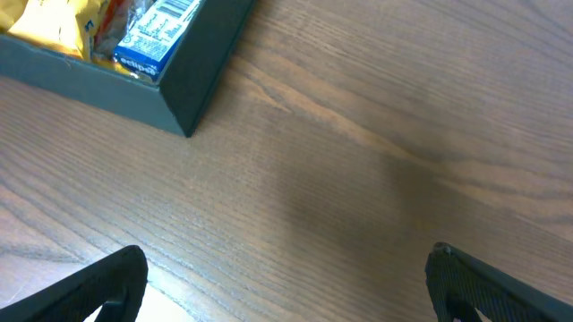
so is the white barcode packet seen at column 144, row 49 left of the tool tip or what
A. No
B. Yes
B

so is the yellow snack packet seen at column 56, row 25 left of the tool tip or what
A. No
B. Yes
B

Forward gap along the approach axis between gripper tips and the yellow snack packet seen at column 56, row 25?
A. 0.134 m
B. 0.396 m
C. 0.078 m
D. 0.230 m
A

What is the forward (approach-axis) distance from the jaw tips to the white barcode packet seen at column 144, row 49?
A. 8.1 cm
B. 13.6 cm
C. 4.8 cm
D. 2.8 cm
B

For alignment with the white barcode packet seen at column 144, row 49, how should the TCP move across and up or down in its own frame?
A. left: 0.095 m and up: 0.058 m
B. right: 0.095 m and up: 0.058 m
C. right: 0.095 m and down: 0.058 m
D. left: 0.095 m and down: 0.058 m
A

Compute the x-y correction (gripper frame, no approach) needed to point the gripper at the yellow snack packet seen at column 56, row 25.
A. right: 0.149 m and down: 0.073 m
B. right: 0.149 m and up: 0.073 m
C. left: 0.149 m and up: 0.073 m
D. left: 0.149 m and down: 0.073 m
C

